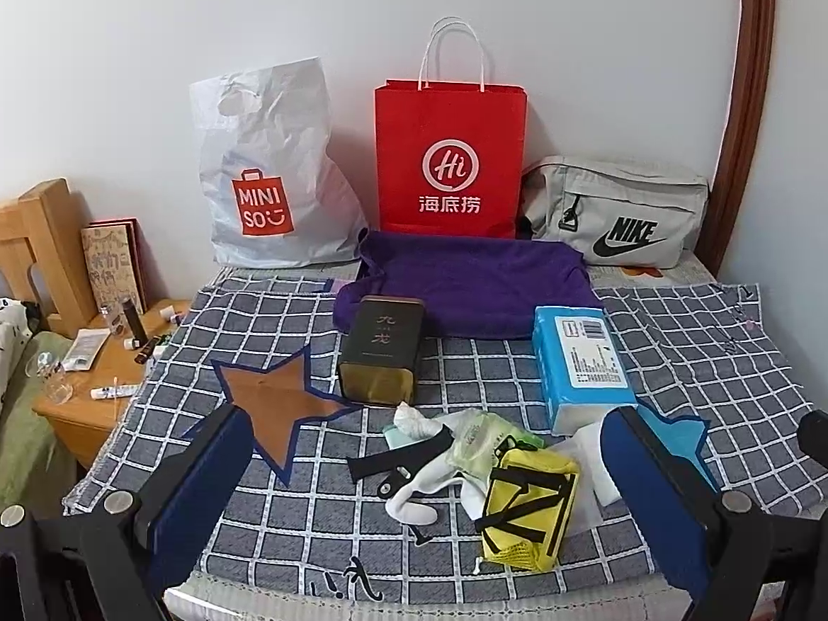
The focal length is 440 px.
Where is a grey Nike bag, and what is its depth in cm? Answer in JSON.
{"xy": [629, 212], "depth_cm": 67.9}
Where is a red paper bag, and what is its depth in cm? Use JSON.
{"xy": [447, 141], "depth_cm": 63.5}
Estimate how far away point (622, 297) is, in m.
0.65
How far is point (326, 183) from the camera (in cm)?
60.8
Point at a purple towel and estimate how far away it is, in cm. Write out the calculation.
Position in the image: (479, 289)
Edge pixels: (355, 281), (592, 293)
Apparent span = sqrt((592 - 355)^2 + (293 - 281)^2) = 237 px
True span: about 34.1 cm
Distance = focal length * true span / apparent span = 440 * 34.1 / 237 = 63.3 cm
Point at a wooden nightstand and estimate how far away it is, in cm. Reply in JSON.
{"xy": [81, 423], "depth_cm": 58.3}
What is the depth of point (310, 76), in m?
0.51
